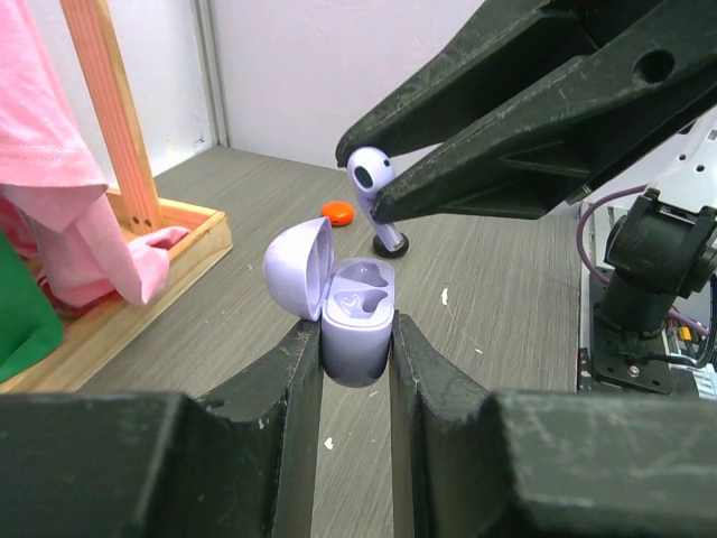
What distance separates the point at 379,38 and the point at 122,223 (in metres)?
0.49

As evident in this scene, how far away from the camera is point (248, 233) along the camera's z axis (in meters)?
0.63

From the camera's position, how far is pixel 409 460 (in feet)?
0.25

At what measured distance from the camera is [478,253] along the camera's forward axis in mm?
603

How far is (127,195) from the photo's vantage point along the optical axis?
1.852 feet

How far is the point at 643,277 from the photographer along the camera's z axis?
1.368 ft

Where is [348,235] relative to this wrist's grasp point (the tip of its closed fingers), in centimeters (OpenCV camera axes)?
(-1.2, -6.7, 48.1)

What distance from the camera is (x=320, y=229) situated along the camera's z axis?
0.13 metres

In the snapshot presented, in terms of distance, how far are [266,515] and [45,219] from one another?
0.955ft

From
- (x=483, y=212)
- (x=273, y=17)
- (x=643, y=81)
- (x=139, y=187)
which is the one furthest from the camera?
(x=273, y=17)

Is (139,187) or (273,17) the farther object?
(273,17)

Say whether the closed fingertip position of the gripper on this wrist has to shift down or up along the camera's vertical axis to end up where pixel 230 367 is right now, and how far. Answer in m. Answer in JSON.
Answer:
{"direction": "down", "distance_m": 0.077}

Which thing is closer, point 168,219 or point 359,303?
point 359,303

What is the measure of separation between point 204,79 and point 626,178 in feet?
2.57

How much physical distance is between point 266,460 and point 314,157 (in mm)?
859

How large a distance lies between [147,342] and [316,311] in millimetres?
392

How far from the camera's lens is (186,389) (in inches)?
15.87

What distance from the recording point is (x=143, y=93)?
73.8cm

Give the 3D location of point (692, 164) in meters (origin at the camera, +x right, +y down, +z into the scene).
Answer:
(0.294, -0.094, 0.383)

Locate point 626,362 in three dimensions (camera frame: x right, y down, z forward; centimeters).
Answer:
(26.8, 9.2, 43.5)

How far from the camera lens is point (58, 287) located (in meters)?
0.37

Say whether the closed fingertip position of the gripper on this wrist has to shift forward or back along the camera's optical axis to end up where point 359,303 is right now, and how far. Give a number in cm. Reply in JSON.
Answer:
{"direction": "back", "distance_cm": 2.1}

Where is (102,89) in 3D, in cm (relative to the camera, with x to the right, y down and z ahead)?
(-28.3, -20.0, 47.9)

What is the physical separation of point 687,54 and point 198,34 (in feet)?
2.92

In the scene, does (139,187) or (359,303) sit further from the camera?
(139,187)

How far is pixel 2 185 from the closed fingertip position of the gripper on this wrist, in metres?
0.22

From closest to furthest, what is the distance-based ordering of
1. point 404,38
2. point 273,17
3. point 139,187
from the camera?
point 139,187 < point 404,38 < point 273,17
